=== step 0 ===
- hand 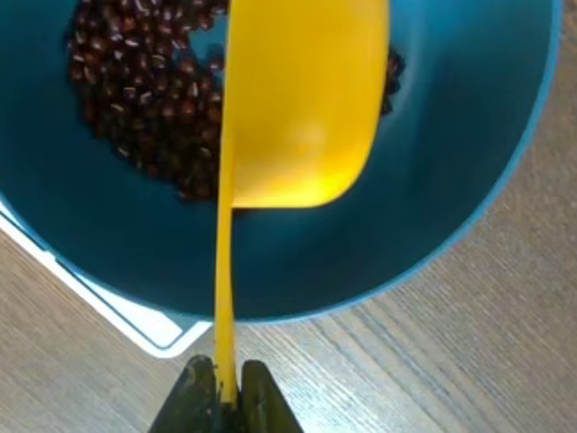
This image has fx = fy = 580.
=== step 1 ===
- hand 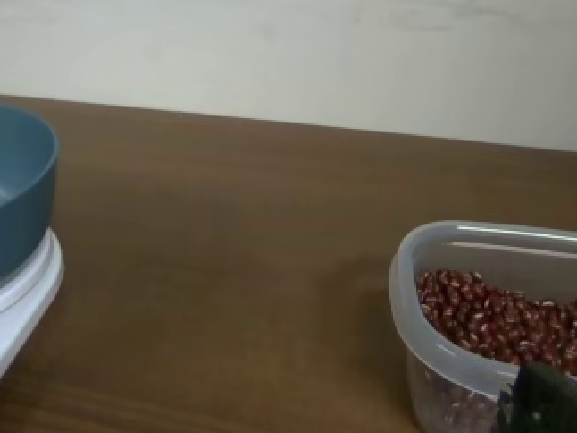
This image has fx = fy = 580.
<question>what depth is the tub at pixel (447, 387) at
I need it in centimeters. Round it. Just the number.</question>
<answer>27</answer>
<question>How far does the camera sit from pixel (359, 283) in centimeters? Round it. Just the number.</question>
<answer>41</answer>
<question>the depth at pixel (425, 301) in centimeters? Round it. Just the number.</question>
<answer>31</answer>
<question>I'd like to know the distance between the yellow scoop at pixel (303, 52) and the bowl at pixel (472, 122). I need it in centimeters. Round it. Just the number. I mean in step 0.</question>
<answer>10</answer>
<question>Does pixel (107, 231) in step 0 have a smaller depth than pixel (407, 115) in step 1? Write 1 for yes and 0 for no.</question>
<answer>1</answer>
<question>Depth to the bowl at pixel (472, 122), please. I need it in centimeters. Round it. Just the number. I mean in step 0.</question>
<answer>18</answer>
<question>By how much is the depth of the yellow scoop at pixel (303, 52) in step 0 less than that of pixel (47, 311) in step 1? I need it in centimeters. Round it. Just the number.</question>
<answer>25</answer>
